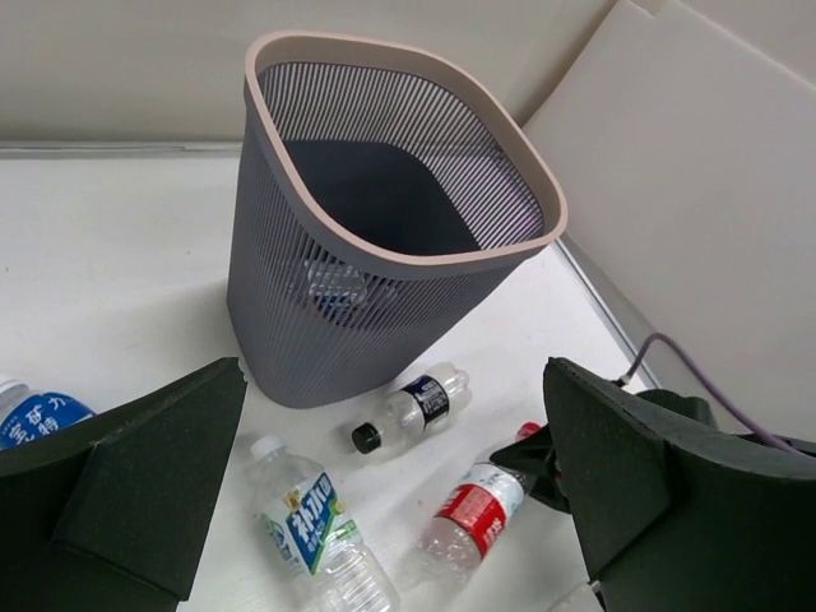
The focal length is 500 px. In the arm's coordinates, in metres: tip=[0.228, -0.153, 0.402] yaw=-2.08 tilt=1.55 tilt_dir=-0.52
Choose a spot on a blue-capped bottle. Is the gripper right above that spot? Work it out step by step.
Blue-capped bottle: at (32, 415)
Going straight down, the gripper lands at: (230, 582)
Offset right in the image ~ -0.181 m
Offset up in the image ~ 0.098 m
Image right, in the arm's axes = (cos(yaw), sin(yaw)) = (cos(-2.08), sin(-2.08)) = (-0.487, -0.873)
Image up, in the arm's axes = (-sin(yaw), cos(yaw)) = (0.873, -0.487)
Move = offset right * image right + offset up * image up = -0.181 * (-0.487, -0.873) + 0.098 * (0.873, -0.487) = (0.174, 0.110) m
Target = tip + move = (0.228, -0.153) + (0.174, 0.110) = (0.402, -0.043) m
Length of the move = sqrt(0.174**2 + 0.110**2) = 0.206 m
Lined up (within 0.02 m)? 0.206 >= 0.02, so no
